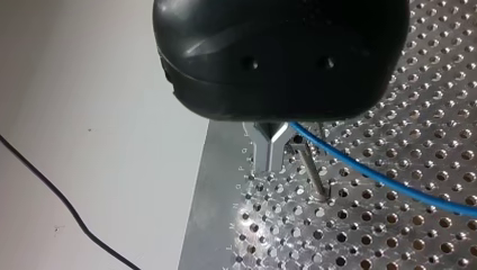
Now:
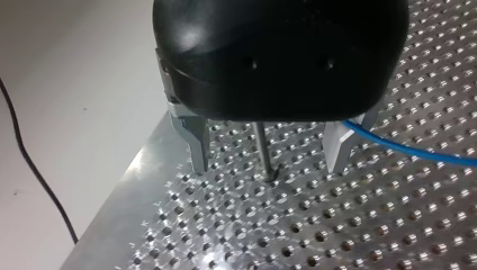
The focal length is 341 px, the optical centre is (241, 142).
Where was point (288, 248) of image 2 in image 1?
[364, 261]
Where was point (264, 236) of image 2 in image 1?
[339, 256]
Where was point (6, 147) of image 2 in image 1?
[30, 190]
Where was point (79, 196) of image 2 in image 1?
[115, 215]
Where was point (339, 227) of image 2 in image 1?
[405, 230]
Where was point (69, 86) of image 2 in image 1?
[66, 111]
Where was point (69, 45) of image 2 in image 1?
[50, 70]
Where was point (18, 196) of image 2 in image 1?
[59, 232]
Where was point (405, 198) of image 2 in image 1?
[459, 186]
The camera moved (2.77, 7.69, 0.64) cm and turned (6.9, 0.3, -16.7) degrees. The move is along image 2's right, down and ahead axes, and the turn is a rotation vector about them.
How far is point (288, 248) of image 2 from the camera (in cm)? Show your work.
Match in image 1: (364, 261)
Lens distortion: small
Without the rotation = (364, 261) rotated by (-6.9, -0.3, 16.7) degrees = (321, 341)
Disparity in y = 341 - 248 = 93 px
Pixels from centre = 341 - 142 = 199 px
Depth = (focal length × move down - pixels from centre × move ahead) / disparity = (341 × 7.69 - 199 × 0.64) / 93 = (2622.29 - 127.36) / 93 = 2494.93 / 93 = 26.8 cm
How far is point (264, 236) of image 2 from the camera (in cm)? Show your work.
Match in image 1: (339, 256)
Lens distortion: small
Without the rotation = (339, 256) rotated by (-6.9, -0.3, 16.7) degrees = (297, 328)
Disparity in y = 328 - 236 = 92 px
Pixels from centre = 328 - 142 = 186 px
Depth = (focal length × move down - pixels from centre × move ahead) / disparity = (341 × 7.69 - 186 × 0.64) / 92 = (2622.29 - 119.04) / 92 = 2503.25 / 92 = 27.2 cm
